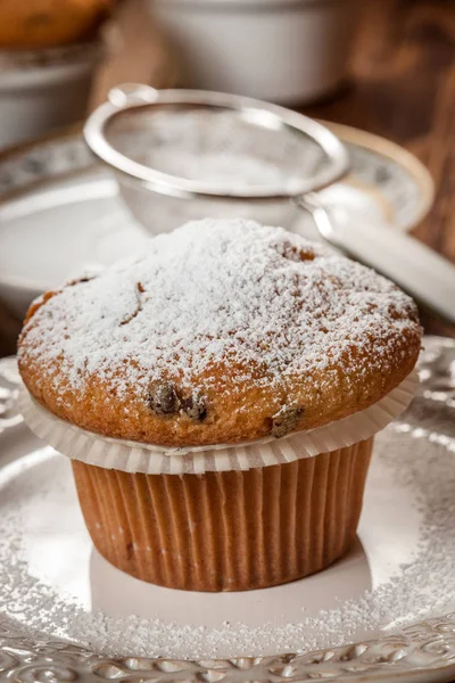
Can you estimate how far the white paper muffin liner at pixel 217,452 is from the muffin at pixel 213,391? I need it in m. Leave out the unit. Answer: 0.011
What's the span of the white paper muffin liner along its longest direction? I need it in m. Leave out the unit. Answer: 0.067
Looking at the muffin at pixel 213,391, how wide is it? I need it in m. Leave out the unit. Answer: 0.070
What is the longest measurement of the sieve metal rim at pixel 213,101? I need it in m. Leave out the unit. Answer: 0.081
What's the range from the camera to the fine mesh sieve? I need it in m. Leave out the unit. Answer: 0.464
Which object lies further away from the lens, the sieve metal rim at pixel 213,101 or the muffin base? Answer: sieve metal rim
